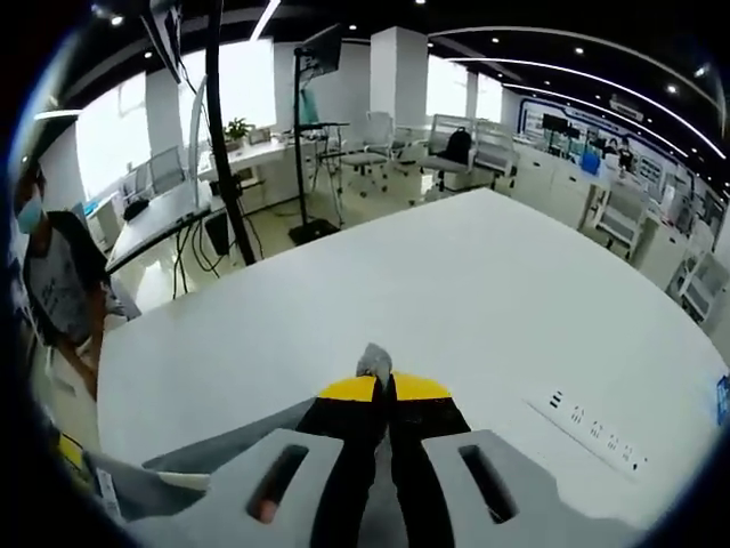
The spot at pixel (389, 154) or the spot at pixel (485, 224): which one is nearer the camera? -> the spot at pixel (485, 224)
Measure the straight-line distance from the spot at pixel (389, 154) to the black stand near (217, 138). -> around 8.6 feet
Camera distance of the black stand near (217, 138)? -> around 1.3 feet
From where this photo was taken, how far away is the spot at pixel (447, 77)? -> around 13.2 feet
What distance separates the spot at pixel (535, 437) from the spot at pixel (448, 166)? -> around 7.4 feet
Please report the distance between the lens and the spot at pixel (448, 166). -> around 6.7 feet
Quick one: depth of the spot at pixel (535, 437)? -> around 0.6 feet
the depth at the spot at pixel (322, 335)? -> around 1.0 feet
